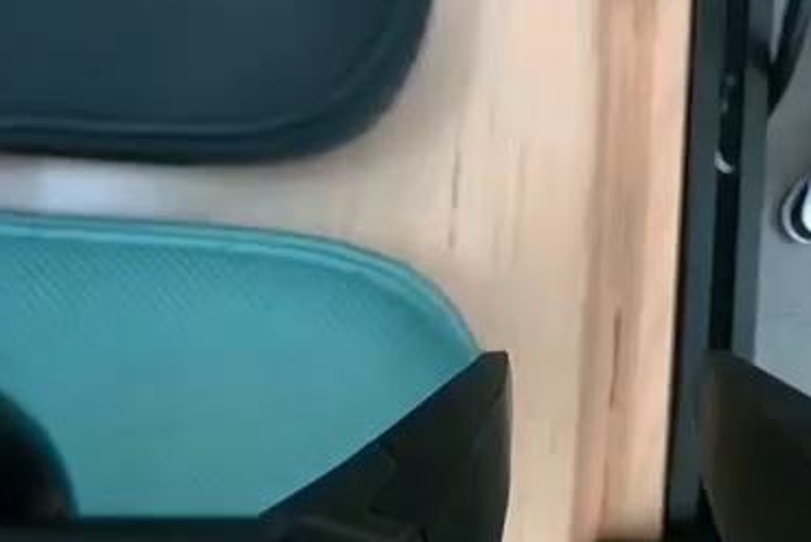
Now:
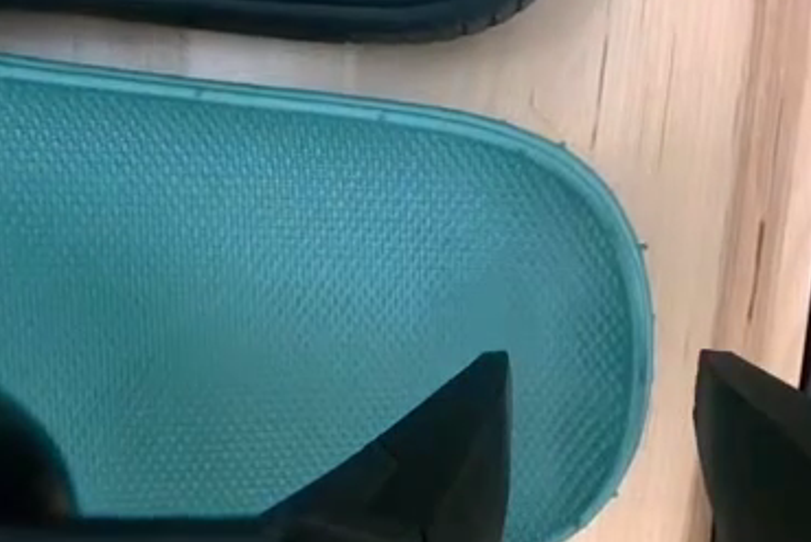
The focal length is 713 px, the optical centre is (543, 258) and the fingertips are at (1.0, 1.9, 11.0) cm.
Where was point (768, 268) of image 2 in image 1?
[626, 357]
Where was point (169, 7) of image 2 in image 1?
[12, 147]
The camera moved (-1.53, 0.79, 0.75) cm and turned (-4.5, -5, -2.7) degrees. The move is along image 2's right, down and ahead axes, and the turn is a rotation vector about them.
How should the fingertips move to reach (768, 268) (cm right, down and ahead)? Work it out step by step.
Match in image 1: (626, 357)
Lens distortion: small
Without the rotation = (626, 357) rotated by (4.5, 5, 2.7) degrees = (685, 307)
Disparity in x = 685 - 768 = -83 px
Pixels from centre = 685 - 543 = 142 px
Depth = (focal length × move right - pixels from centre × move ahead) / disparity = (713 × (-1.53) - 142 × 0.75) / (-83) = (-1090.89 - 106.5) / (-83) = -1197.39 / (-83) = 14.4 cm
Right of the camera = (x - centre x) × depth / focal length = (768 - 543) × 14.4 / 713 = 4.5 cm
Down from the camera = (y - centre y) × depth / focal length = (268 - 258) × 14.4 / 713 = 0.2 cm
From the fingertips = (right, down, depth) - fingertips = (4.5, 0.2, 14.4) - (1.0, 1.9, 11.0) = (3.5, -1.7, 3.4) cm
Would the fingertips close on that exact spot? no
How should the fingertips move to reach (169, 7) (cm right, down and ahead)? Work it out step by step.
Match in image 1: (12, 147)
Lens distortion: small
Without the rotation = (12, 147) rotated by (4.5, 5, 2.7) degrees = (102, 74)
Disparity in x = 102 - 169 = -67 px
Pixels from centre = 102 - 543 = -441 px
Depth = (focal length × move right - pixels from centre × move ahead) / disparity = (713 × (-1.53) - (-441) × 0.75) / (-67) = (-1090.89 - (-330.75)) / (-67) = -760.14 / (-67) = 11.3 cm
Right of the camera = (x - centre x) × depth / focal length = (169 - 543) × 11.3 / 713 = -5.9 cm
Down from the camera = (y - centre y) × depth / focal length = (7 - 258) × 11.3 / 713 = -4.0 cm
From the fingertips = (right, down, depth) - fingertips = (-5.9, -4.0, 11.3) - (1.0, 1.9, 11.0) = (-6.9, -5.9, 0.3) cm
Would the fingertips close on that exact spot? no
